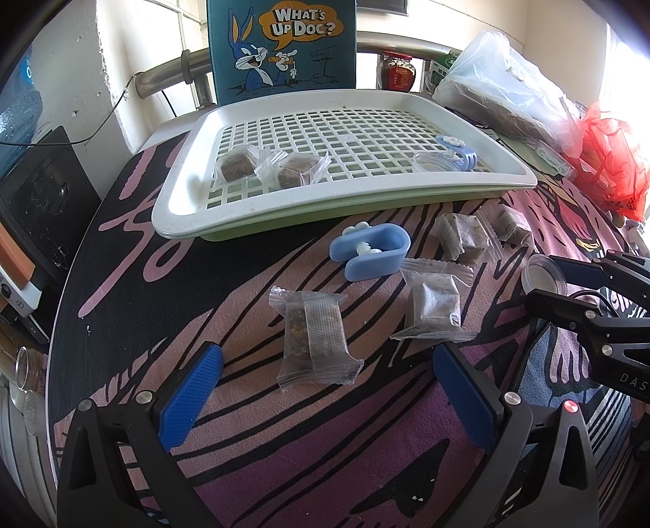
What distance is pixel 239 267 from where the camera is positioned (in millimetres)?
143

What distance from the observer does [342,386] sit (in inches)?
4.07

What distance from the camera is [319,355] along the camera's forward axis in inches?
4.22

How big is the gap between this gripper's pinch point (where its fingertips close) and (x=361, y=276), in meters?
0.038

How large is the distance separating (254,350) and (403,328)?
0.074 meters

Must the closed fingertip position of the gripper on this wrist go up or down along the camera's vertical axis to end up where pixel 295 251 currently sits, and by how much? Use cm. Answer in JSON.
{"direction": "up", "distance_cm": 4.7}

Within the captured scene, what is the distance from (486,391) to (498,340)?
6.3cm

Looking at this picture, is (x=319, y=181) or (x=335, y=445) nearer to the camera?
(x=335, y=445)

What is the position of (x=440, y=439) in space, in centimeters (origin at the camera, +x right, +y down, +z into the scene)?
(5.1, 7.5, 8.5)

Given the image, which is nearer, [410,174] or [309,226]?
[410,174]

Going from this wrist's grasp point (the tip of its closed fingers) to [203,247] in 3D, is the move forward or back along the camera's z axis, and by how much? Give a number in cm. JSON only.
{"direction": "forward", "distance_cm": 2.2}

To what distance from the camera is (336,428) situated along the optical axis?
92mm

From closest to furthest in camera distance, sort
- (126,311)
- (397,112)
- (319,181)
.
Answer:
(126,311), (319,181), (397,112)

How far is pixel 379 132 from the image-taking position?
0.783 feet

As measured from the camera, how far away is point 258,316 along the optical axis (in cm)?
12.4

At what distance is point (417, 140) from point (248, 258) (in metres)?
0.213

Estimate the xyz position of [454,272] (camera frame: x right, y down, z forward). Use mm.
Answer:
(79, 0, 139)

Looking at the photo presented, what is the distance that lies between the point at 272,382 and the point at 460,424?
9.0 centimetres

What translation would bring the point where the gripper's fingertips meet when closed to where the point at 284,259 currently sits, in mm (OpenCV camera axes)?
(-25, -42, 16)

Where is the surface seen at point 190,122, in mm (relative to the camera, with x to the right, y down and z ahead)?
(-240, -265, 334)

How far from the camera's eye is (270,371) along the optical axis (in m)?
0.107

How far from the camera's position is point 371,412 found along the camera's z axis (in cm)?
9.6

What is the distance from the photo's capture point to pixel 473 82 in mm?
312

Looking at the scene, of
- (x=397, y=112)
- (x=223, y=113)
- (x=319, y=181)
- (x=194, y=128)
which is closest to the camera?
(x=319, y=181)

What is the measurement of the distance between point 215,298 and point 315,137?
0.189 metres

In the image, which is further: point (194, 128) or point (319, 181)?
point (194, 128)

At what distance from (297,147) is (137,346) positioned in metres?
0.208
